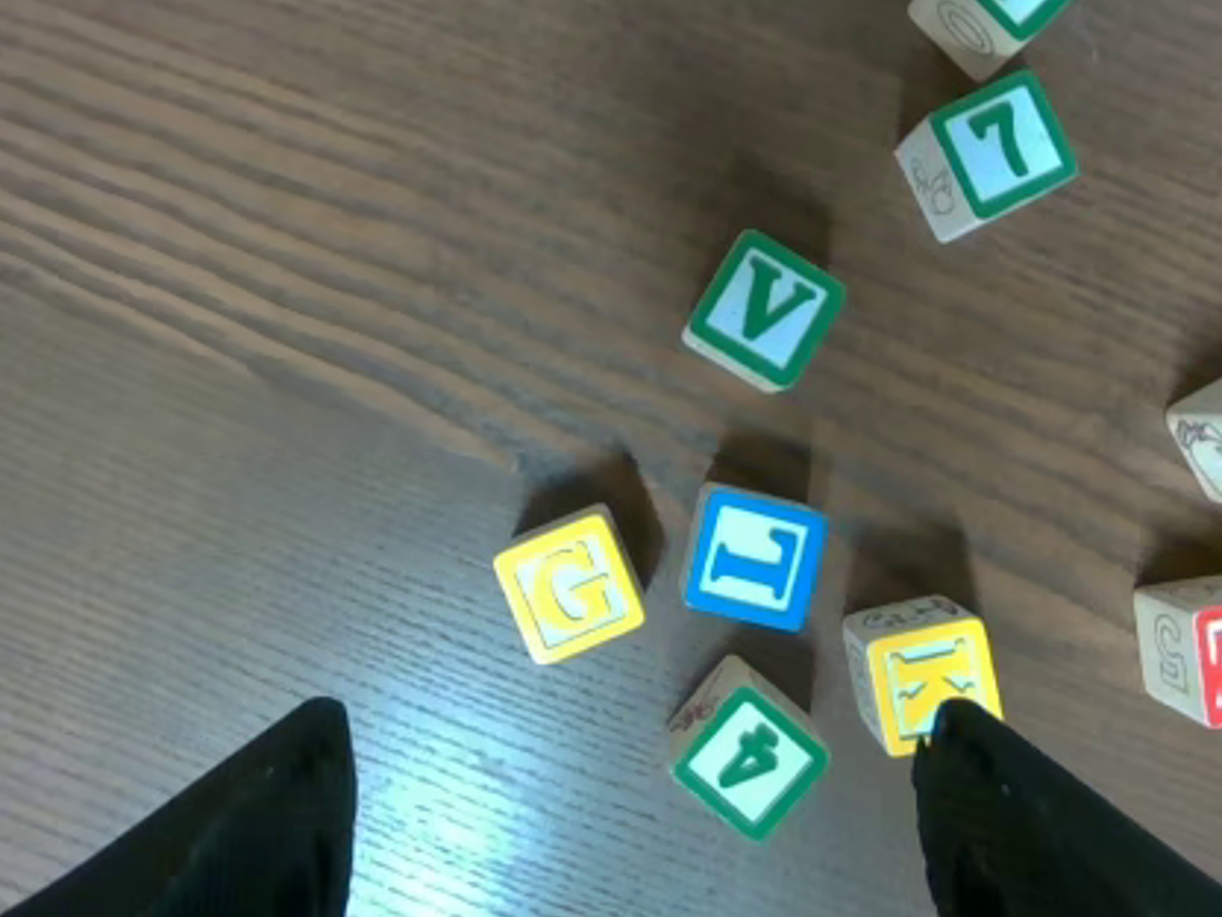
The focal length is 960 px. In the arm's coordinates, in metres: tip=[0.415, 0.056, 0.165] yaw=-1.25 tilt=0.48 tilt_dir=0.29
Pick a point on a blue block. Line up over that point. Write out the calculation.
Blue block: pixel (756, 551)
Going straight down, the gripper lands at: (615, 571)
Error right in the image ≈ 0.034 m
Error up in the image ≈ 0.005 m
Image right, in the arm's axes = (cos(yaw), sin(yaw)) = (cos(-1.25), sin(-1.25)) = (0.315, -0.949)
Image up, in the arm's axes = (-sin(yaw), cos(yaw)) = (0.949, 0.315)
Move = error right × image right + error up × image up = 0.034 × (0.315, -0.949) + 0.005 × (0.949, 0.315) = (0.015, -0.031) m
New position = tip + move = (0.415, 0.056) + (0.015, -0.031) = (0.430, 0.025) m
Distance to move = √(0.015² + (-0.031)²) = 0.034 m
Lined up before moving (within 0.02 m)? 0.034 ≥ 0.02, so no
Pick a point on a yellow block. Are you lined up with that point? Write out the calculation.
Yellow block: pixel (568, 577)
Going straight down, the gripper lands at: (615, 571)
Error right in the image ≈ -0.012 m
Error up in the image ≈ -0.001 m
Image right, in the arm's axes = (cos(yaw), sin(yaw)) = (cos(-1.25), sin(-1.25)) = (0.315, -0.949)
Image up, in the arm's axes = (-sin(yaw), cos(yaw)) = (0.949, 0.315)
Move = error right × image right + error up × image up = -0.012 × (0.315, -0.949) + (-0.001) × (0.949, 0.315) = (-0.005, 0.011) m
New position = tip + move = (0.415, 0.056) + (-0.005, 0.011) = (0.410, 0.067) m
Distance to move = √((-0.005)² + 0.011²) = 0.012 m
Lined up (within 0.02 m)? 0.012 < 0.02, so yes
